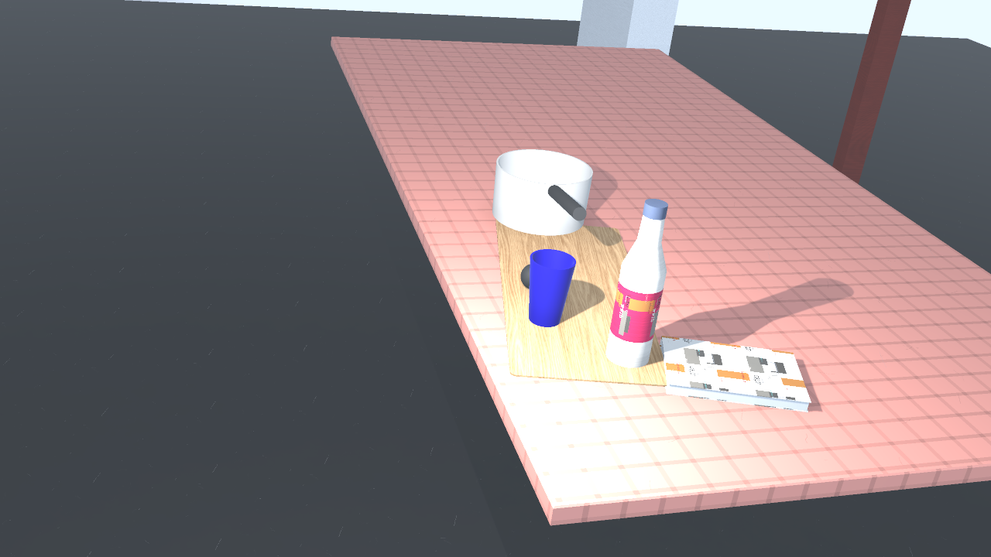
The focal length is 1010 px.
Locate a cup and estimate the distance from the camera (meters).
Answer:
(549, 285), 1.408 meters

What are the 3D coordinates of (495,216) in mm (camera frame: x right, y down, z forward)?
(-1, -110, 1775)

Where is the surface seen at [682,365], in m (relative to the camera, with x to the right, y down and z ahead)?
(0.253, 0.118, 1.364)

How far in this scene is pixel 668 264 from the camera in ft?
5.525

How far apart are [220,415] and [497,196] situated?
2.873 feet

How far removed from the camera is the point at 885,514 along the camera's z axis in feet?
7.022

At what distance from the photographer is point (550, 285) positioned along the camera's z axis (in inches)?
55.43

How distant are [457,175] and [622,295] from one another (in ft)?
2.265

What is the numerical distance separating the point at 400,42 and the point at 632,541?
5.018 feet

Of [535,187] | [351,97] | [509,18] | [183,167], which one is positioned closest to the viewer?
[535,187]

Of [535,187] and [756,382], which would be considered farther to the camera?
[535,187]

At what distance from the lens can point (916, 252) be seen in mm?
1844

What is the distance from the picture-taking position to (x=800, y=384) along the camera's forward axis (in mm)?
1352

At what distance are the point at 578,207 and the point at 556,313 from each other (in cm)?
18.8

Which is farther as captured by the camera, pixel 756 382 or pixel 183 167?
pixel 183 167

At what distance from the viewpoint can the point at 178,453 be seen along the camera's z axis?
207.5 centimetres

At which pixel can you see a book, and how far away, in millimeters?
(733, 374), 1358 millimeters

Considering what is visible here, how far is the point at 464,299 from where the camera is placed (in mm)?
1500

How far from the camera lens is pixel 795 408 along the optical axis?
1.322 metres
